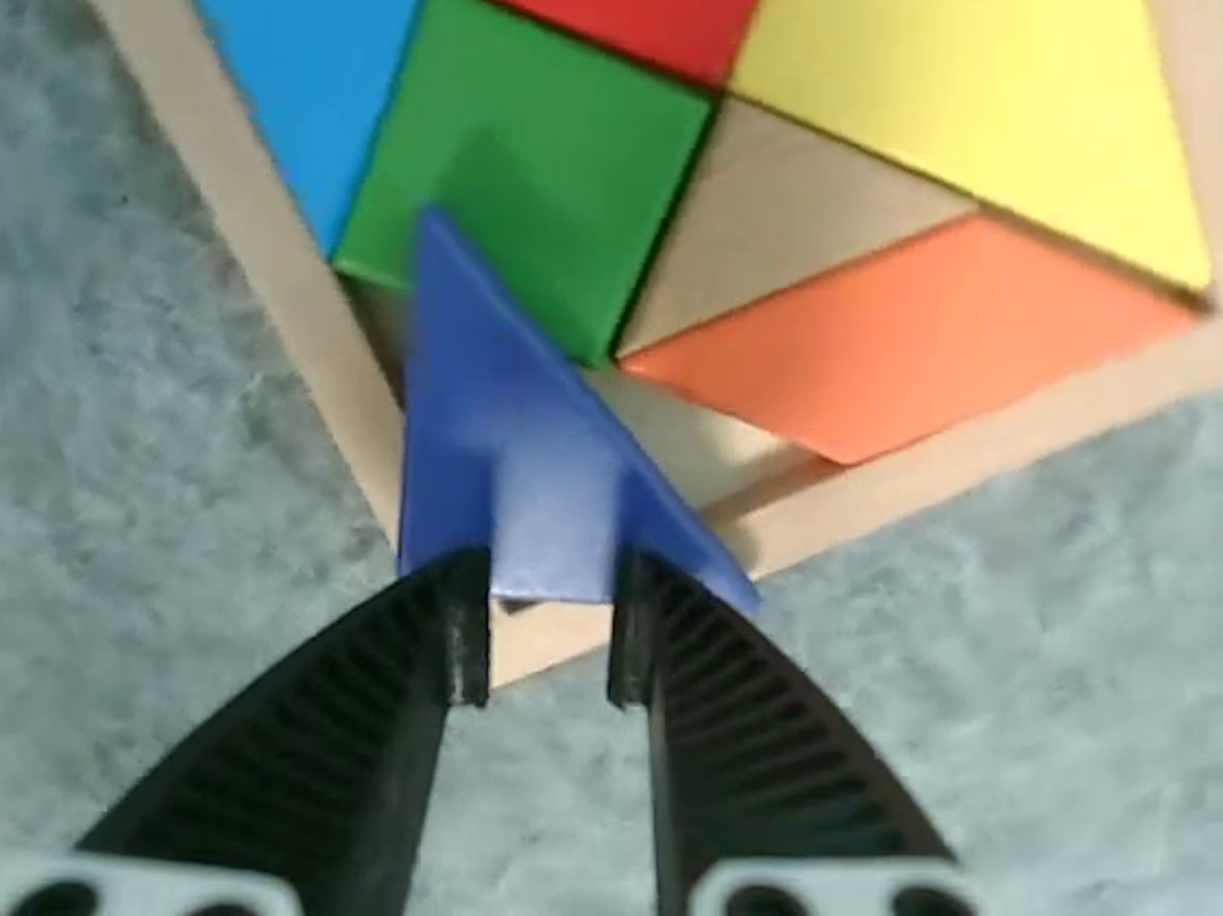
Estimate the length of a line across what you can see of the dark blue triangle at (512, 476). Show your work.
True size ≈ 3.6 cm
Edges: (399, 571), (602, 401)
Size in the image = √((602 − 399)² + (571 − 401)²) = 265 px
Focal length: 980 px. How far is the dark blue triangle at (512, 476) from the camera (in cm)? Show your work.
Depth = focal length × true size / size in the image = 980 × 3.6 / 265 = 13.3 cm
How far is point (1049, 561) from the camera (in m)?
0.15
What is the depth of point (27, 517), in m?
0.13
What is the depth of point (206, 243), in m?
0.12
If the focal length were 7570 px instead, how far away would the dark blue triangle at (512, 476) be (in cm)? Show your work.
Depth = focal length × true size / size in the image = 7570 × 3.6 / 265 = 102.8 cm
